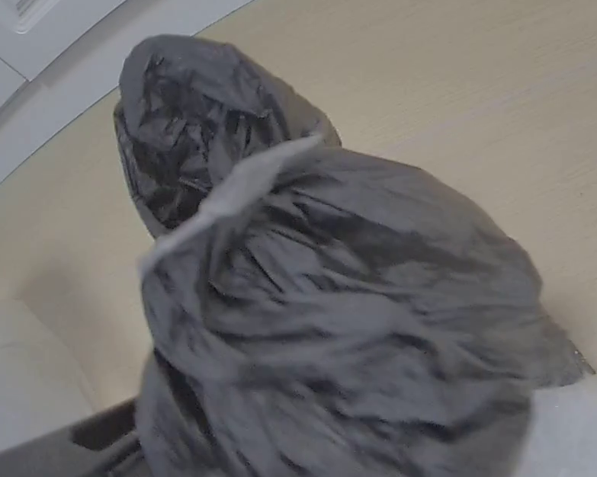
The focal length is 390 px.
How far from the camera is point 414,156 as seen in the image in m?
0.223

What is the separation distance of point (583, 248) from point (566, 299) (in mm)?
26

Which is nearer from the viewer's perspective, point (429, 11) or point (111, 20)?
point (429, 11)

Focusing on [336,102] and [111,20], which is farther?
[111,20]

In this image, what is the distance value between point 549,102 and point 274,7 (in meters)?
0.298

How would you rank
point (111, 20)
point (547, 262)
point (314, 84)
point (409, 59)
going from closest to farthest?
1. point (547, 262)
2. point (409, 59)
3. point (314, 84)
4. point (111, 20)

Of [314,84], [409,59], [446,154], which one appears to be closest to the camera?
[446,154]

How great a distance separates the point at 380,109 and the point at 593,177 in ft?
0.468

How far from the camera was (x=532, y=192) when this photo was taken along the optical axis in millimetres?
176

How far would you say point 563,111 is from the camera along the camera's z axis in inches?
6.94

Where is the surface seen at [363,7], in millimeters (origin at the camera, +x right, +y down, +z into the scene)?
(45, -193, 297)

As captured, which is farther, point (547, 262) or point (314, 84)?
point (314, 84)

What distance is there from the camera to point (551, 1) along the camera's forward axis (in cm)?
19.9

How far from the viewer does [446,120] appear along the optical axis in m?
0.218

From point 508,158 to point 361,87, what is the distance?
123 millimetres

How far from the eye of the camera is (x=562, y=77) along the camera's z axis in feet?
0.596

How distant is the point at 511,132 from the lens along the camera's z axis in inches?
7.54

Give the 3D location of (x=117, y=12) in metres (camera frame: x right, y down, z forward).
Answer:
(-0.211, -0.225, 0.390)

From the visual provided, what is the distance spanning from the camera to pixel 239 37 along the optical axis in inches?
14.90

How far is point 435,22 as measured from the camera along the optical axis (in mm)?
249

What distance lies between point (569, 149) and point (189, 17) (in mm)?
407

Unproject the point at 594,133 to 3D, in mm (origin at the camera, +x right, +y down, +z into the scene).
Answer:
(154, -52, 163)

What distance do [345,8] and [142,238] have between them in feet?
0.850
